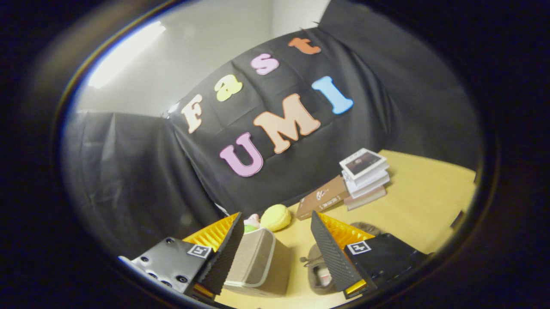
> How far from the camera would you say the surface at <170, 124> is (inches)? Just the number.
40.3
> Range to the surface at <255, 258> (inches)? Just the number.
9.7
> How distant is the surface at <382, 220> from the surface at <170, 124> (inches)? Just the number.
64.8
> depth of the surface at <364, 241>
(Unit: inches) Just the number.
2.5
> Next: the surface at <257, 71> or the surface at <274, 214>, which is closer to the camera?
surface at <274, 214>
> Depth-wise, the surface at <382, 220> or the surface at <268, 85>: which comes first?
surface at <382, 220>
> Please determine how far apart the surface at <255, 258> and the surface at <274, 214> are. (Unit: inches) Just the number.
14.1
> Tell me the distance between the surface at <364, 241> and the surface at <268, 85>. (Unit: inches) Just the number.
41.6
